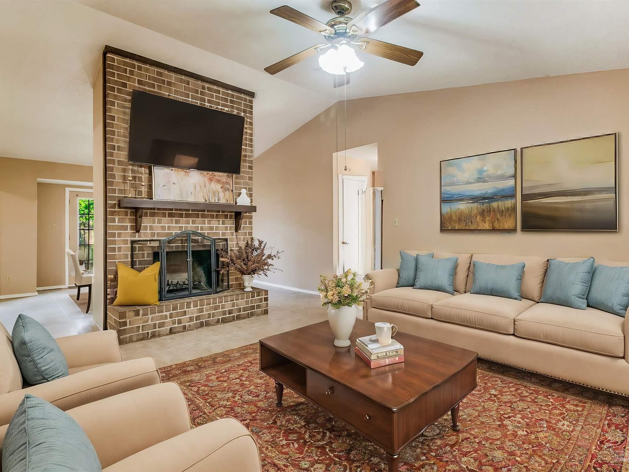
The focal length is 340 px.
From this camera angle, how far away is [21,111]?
13.9 feet

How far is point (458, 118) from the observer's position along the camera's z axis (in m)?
3.96

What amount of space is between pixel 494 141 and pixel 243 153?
3091 millimetres

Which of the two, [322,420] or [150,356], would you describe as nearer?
[322,420]

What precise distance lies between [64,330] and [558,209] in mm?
5378

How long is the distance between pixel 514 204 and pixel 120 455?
3770mm

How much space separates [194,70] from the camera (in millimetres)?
4076

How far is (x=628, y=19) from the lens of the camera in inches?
87.8

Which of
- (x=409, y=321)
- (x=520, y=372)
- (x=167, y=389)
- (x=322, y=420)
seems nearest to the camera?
(x=167, y=389)

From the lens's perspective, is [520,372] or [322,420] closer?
[322,420]

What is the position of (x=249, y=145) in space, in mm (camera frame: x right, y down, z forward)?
(-907, -1271, 4758)

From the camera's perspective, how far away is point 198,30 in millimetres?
3200

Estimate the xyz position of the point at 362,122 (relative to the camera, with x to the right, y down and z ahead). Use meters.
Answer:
(0.71, -1.69, 5.07)

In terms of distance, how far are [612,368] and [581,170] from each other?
5.68 ft

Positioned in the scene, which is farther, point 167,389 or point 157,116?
point 157,116

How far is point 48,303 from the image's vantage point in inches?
215

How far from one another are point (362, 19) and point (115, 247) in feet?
10.6

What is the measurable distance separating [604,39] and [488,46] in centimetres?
76

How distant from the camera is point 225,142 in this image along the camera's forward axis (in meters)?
4.38

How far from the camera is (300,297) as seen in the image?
5773mm

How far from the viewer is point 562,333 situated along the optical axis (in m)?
2.43

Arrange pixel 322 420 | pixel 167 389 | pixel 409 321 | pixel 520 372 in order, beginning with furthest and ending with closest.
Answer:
pixel 409 321 → pixel 520 372 → pixel 322 420 → pixel 167 389

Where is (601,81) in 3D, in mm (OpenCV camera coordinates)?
(2490, -1341, 2968)
